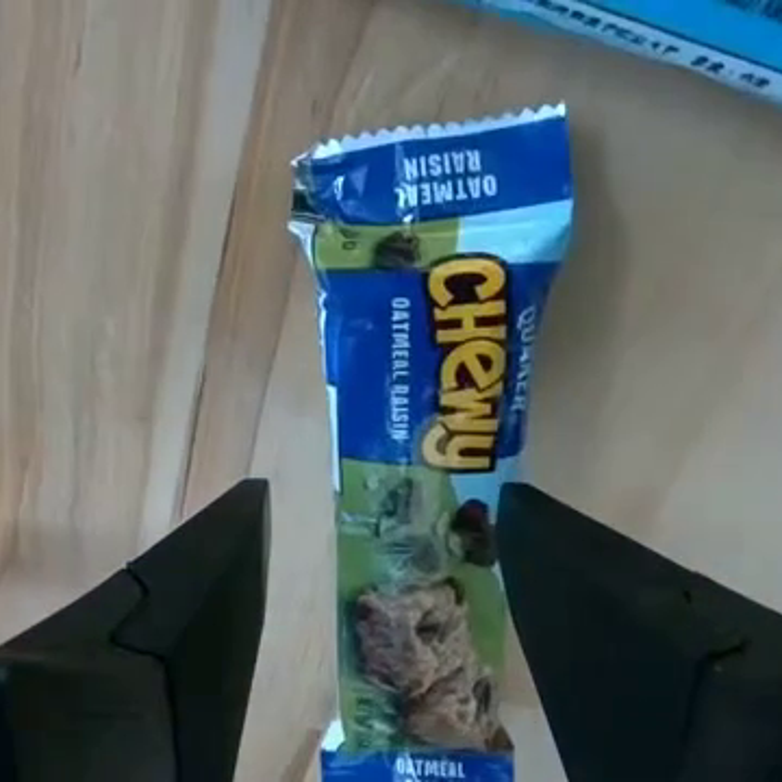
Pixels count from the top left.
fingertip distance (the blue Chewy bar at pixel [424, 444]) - 0.5 inches
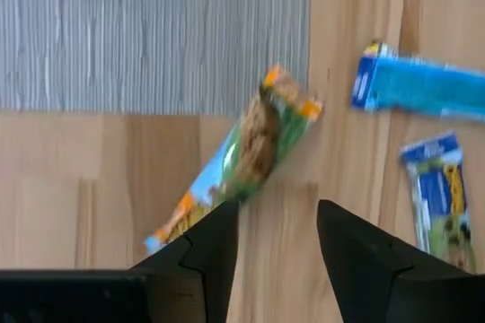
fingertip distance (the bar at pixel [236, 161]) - 2.4 inches
